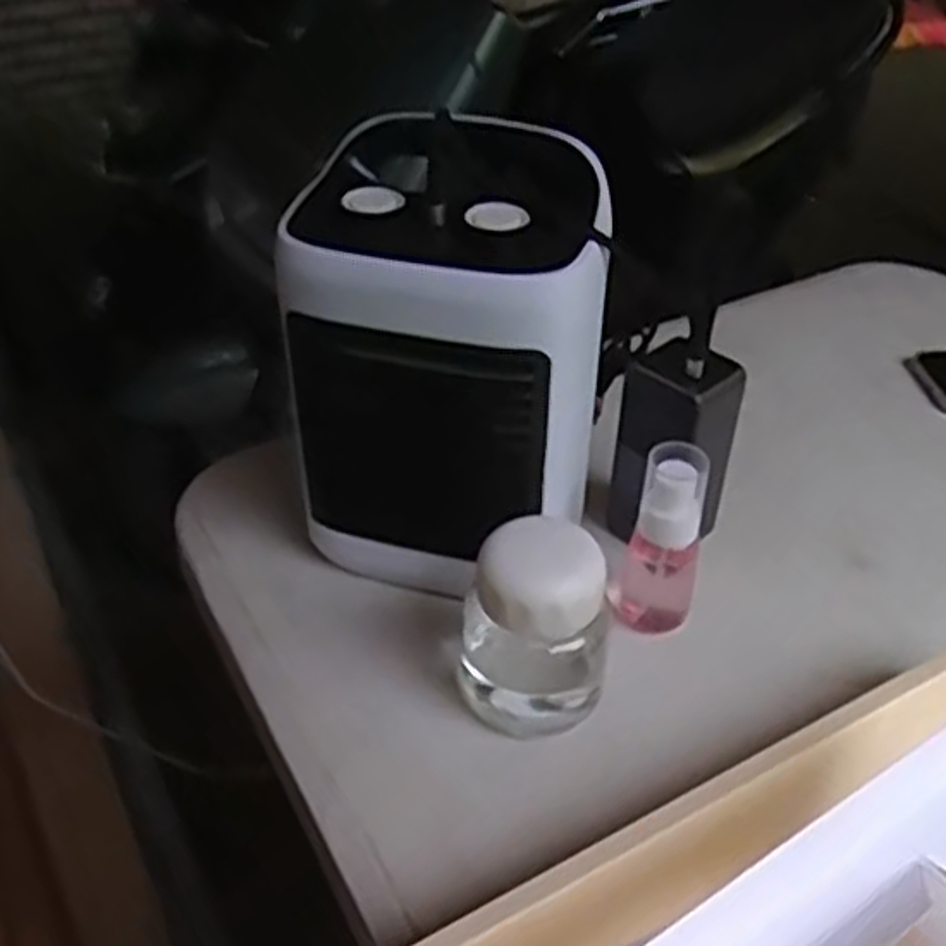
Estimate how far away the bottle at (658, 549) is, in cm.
55.8
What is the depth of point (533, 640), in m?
0.486
